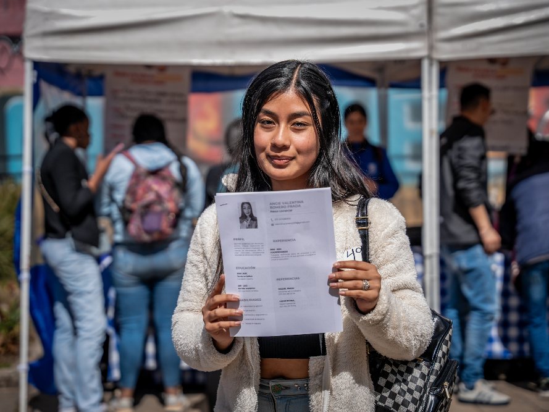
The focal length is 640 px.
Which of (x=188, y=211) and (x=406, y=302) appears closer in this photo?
(x=406, y=302)

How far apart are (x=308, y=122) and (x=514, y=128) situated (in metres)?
4.29

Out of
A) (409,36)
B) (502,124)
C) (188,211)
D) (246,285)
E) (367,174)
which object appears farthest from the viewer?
(502,124)

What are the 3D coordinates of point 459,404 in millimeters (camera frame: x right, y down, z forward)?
(1389, 1486, 4775)

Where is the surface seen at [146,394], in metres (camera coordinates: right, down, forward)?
(-1.04, 1.53, 5.20)

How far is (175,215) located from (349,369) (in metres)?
2.95

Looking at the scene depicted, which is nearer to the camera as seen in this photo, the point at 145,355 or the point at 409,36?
the point at 409,36

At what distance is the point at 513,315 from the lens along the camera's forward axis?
5.33 m

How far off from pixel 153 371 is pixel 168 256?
129cm

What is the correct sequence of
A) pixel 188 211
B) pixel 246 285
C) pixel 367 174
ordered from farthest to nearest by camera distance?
pixel 188 211
pixel 367 174
pixel 246 285

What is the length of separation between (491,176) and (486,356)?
29.0 feet

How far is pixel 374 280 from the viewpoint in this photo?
61.6 inches

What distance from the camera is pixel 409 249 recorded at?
180 cm

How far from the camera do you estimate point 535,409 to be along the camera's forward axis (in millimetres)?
4627

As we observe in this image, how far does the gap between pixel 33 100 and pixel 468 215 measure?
321 centimetres

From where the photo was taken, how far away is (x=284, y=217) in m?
1.57

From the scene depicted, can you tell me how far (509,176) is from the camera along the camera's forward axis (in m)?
5.47

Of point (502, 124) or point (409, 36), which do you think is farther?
point (502, 124)

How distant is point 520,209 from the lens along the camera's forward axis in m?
4.99

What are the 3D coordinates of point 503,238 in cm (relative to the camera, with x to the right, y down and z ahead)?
(184, 26, 512)

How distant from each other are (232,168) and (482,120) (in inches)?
134

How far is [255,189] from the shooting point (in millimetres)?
1931

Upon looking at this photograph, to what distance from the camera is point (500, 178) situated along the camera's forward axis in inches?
538
